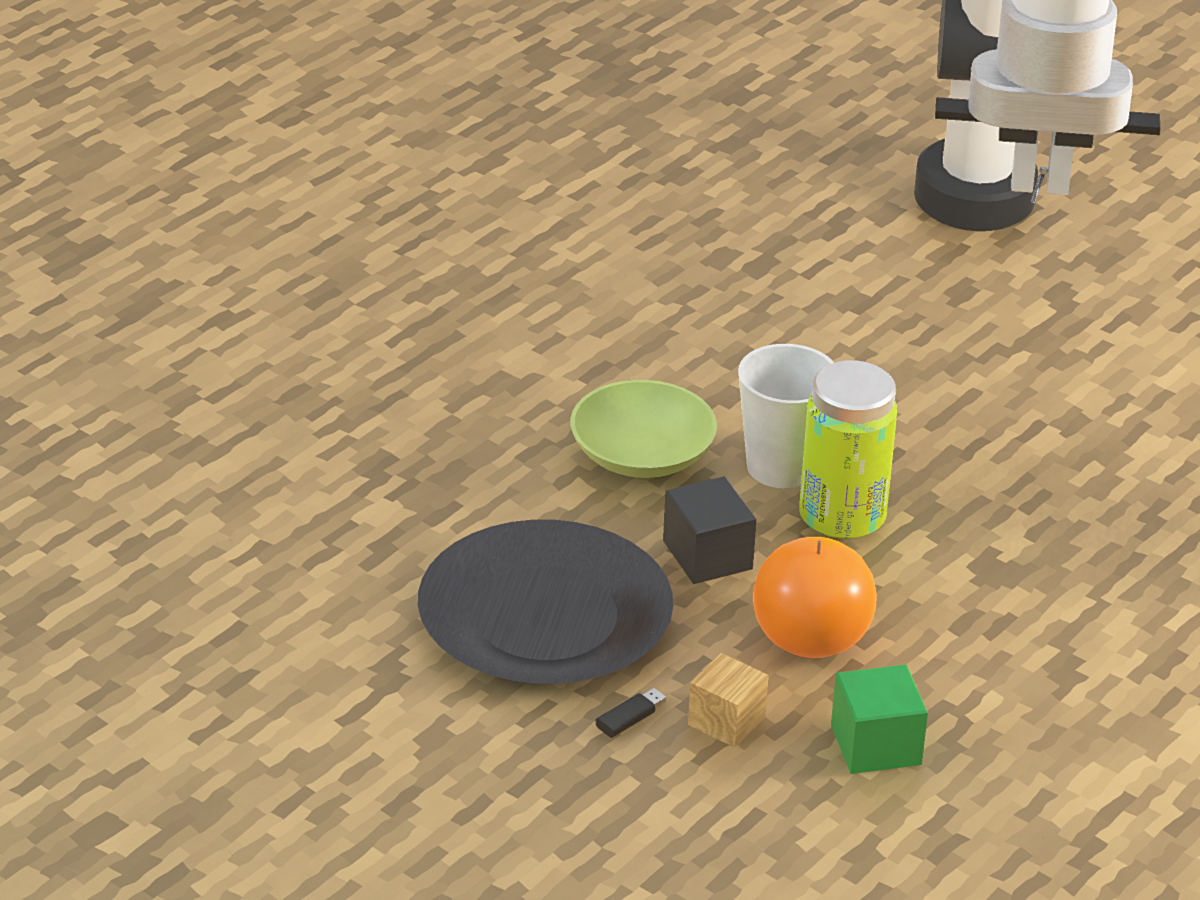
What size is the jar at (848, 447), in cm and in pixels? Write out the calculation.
Physical span ≈ 12.6 cm
Edge pixels: (841, 538), (856, 361)
Span in pixels = sqrt((856 - 841)^2 + (538 - 361)^2) = 178 px
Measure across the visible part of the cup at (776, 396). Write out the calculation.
Physical span ≈ 10.0 cm
Edge pixels: (755, 479), (791, 344)
Span in pixels = sqrt((791 - 755)^2 + (479 - 344)^2) = 140 px
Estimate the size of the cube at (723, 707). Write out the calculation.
Physical span ≈ 5.1 cm
Edge pixels: (710, 735), (744, 664)
Span in pixels = sqrt((744 - 710)^2 + (735 - 664)^2) = 79 px
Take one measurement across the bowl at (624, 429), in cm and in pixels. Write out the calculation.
Physical span ≈ 10.4 cm
Edge pixels: (572, 429), (716, 429)
Span in pixels = 716 - 572 = 144 px
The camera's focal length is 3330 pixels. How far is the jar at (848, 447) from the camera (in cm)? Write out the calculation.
Distance = focal length * physical span / span in pixels = 3330 * 12.6 / 178 = 235.7 cm
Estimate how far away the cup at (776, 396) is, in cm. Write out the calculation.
Distance = focal length * physical span / span in pixels = 3330 * 10.0 / 140 = 237.9 cm
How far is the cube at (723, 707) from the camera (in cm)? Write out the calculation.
Distance = focal length * physical span / span in pixels = 3330 * 5.1 / 79 = 215.0 cm
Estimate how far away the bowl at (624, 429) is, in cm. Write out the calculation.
Distance = focal length * physical span / span in pixels = 3330 * 10.4 / 144 = 240.5 cm
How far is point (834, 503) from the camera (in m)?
2.32
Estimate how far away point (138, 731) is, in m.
2.16
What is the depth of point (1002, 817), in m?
2.12
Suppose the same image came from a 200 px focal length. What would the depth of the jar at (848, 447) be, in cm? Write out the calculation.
Distance = focal length * physical span / span in pixels = 200 * 12.6 / 178 = 14.2 cm
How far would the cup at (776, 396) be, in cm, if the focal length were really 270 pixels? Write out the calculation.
Distance = focal length * physical span / span in pixels = 270 * 10.0 / 140 = 19.3 cm
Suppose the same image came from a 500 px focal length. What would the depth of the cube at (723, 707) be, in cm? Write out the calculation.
Distance = focal length * physical span / span in pixels = 500 * 5.1 / 79 = 32.3 cm
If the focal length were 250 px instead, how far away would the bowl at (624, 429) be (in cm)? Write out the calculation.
Distance = focal length * physical span / span in pixels = 250 * 10.4 / 144 = 18.1 cm
